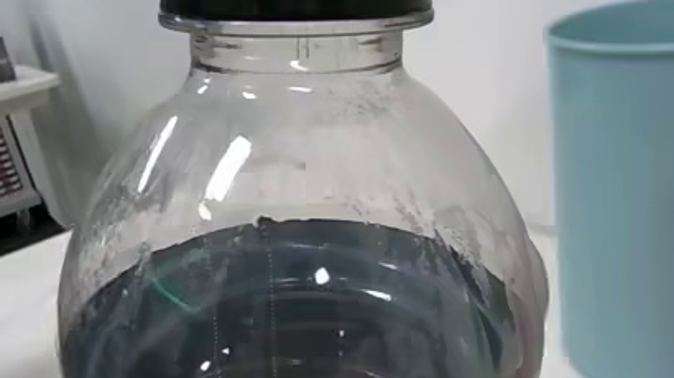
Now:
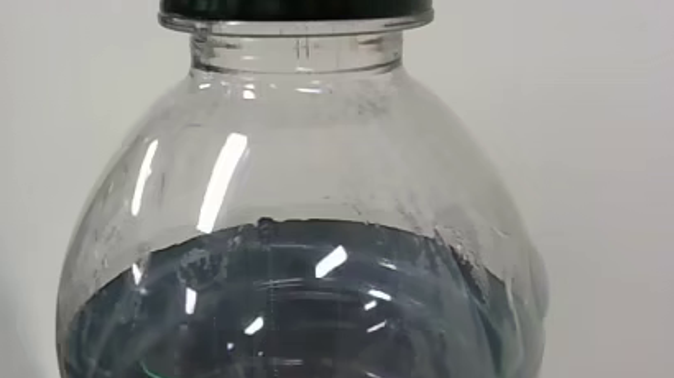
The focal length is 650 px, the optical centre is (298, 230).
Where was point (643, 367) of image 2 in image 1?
out of view
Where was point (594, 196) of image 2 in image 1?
out of view
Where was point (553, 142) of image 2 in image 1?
out of view
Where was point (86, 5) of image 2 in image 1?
out of view
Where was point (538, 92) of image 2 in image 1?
out of view
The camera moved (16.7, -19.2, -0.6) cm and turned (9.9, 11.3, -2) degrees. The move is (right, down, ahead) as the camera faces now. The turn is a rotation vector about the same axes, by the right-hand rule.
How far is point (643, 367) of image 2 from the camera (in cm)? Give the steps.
Same point in image 1: out of view, so can't triangulate
Depth ≈ 31.8 cm
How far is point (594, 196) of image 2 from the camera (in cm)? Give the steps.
Same point in image 1: out of view, so can't triangulate
Depth ≈ 31.3 cm
